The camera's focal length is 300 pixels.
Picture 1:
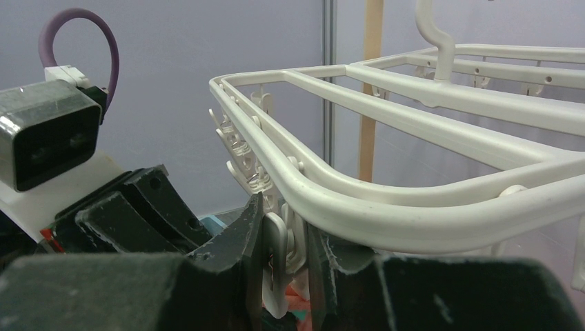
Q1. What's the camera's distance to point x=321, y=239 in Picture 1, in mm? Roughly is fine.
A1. 88 mm

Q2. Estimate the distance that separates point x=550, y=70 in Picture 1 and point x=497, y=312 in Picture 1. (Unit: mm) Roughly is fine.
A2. 327 mm

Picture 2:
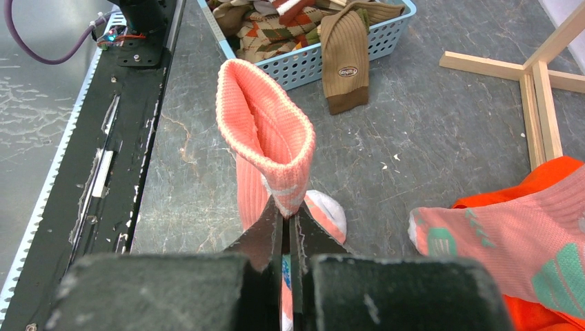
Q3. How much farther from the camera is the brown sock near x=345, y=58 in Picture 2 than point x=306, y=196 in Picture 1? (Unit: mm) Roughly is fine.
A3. 321 mm

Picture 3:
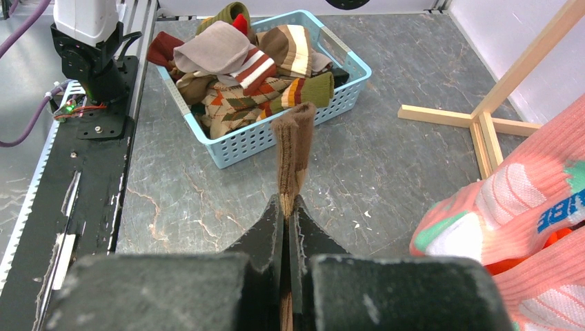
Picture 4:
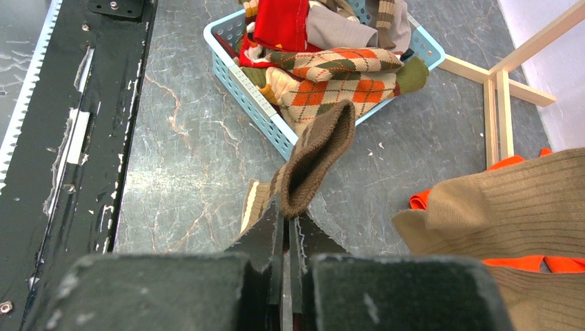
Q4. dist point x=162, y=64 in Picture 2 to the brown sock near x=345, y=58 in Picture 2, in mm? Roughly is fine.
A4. 304 mm

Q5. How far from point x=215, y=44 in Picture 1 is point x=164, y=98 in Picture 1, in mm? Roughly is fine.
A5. 191 mm

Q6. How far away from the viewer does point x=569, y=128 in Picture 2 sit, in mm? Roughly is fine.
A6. 452 mm

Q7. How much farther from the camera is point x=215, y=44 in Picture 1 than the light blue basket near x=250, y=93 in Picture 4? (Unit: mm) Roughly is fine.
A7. 409 mm

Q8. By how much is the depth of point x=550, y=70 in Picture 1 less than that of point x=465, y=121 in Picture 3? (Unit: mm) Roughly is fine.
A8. 265 mm

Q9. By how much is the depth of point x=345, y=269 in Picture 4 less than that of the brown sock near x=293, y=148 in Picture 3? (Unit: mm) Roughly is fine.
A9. 78 mm

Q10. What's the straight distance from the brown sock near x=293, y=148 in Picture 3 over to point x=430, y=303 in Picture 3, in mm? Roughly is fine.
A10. 84 mm

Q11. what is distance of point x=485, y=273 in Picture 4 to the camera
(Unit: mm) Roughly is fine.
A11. 33 mm

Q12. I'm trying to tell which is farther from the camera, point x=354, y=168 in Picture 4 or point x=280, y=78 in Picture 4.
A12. point x=354, y=168 in Picture 4

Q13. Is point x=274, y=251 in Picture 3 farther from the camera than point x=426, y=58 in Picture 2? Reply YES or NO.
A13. NO

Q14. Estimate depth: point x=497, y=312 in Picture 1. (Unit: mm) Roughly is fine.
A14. 30 mm

